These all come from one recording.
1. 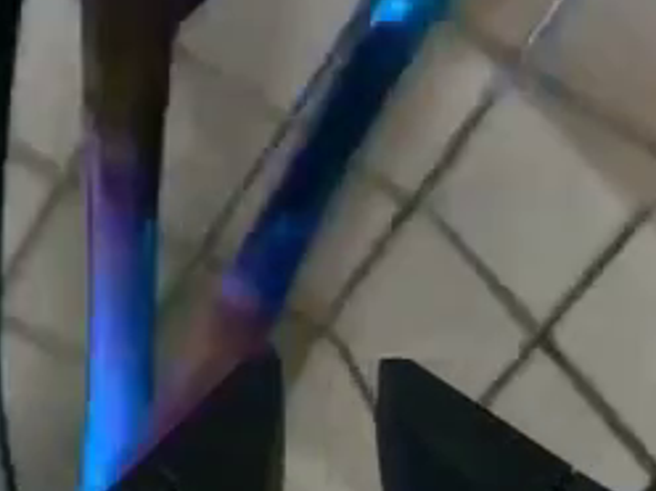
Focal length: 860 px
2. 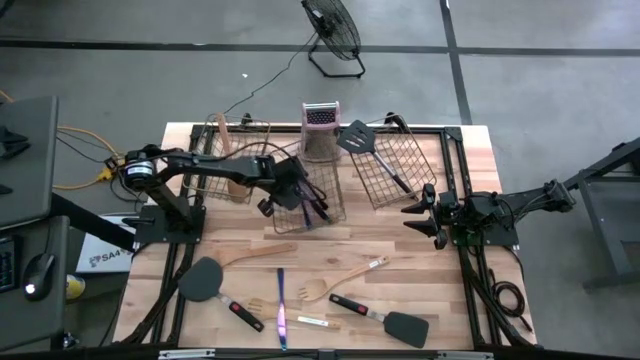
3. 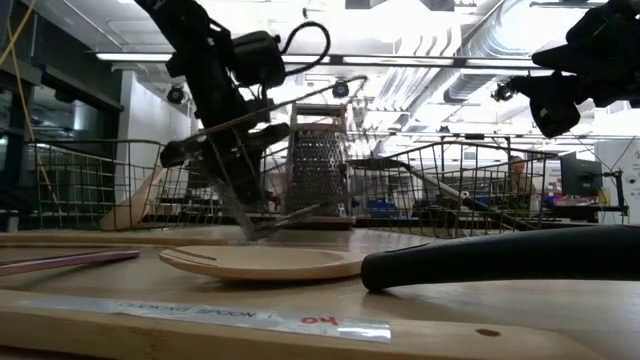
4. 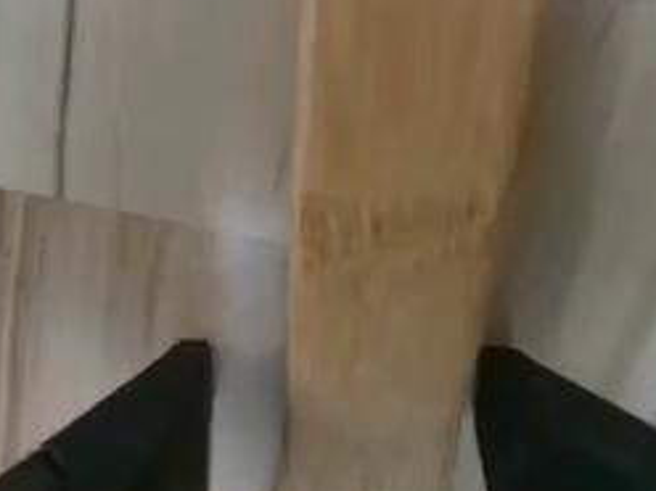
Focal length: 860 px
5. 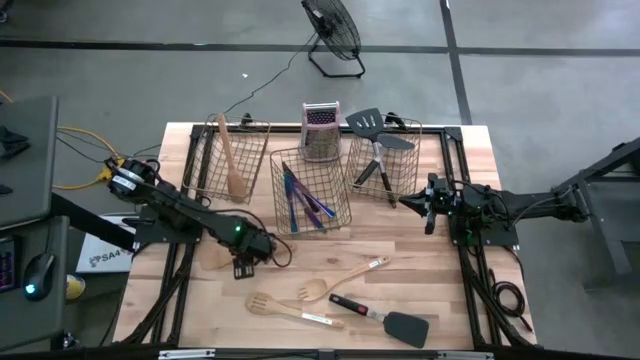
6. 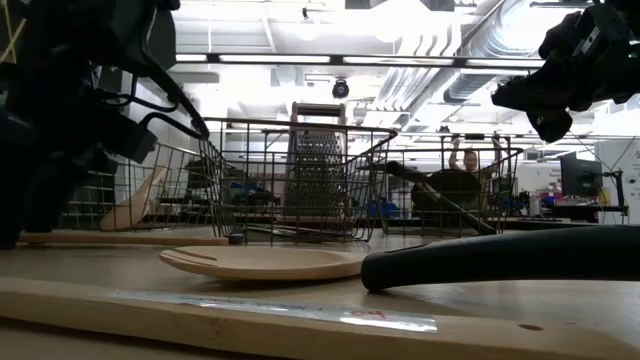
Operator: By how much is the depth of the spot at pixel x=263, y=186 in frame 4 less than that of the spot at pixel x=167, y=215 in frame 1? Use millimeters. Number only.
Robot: 89
